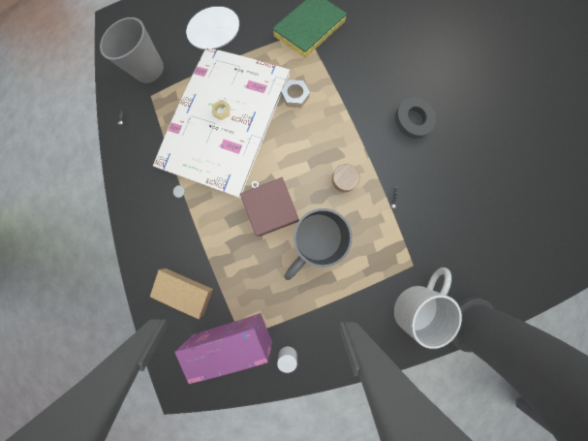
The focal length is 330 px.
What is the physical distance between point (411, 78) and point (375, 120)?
0.346ft

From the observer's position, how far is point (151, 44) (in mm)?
433

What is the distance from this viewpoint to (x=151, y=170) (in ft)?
1.637

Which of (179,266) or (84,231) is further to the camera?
(84,231)

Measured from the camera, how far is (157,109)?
1.649 ft

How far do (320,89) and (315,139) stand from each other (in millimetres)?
84

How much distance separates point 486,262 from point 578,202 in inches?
10.46

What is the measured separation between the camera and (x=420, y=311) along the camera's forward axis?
0.484 meters

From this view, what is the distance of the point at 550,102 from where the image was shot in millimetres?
503

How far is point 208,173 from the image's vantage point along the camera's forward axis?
1.578 feet

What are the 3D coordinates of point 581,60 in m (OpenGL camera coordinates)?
(0.671, 0.365, -0.508)

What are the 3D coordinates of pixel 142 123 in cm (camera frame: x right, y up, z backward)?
(-25.1, 16.2, -50.2)

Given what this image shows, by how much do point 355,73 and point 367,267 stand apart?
1.017 feet

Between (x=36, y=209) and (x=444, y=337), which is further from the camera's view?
(x=36, y=209)

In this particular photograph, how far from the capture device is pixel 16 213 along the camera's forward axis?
119.8 centimetres

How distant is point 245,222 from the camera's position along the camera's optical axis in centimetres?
49.4

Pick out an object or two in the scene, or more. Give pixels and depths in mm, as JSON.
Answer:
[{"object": "cylinder", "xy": [287, 360], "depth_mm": 447}, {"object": "box", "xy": [225, 349], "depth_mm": 399}, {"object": "bolt", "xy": [394, 199], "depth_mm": 489}, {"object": "mug", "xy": [320, 239], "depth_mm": 488}, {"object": "cube", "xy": [269, 206], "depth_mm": 434}]

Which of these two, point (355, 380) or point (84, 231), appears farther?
point (84, 231)
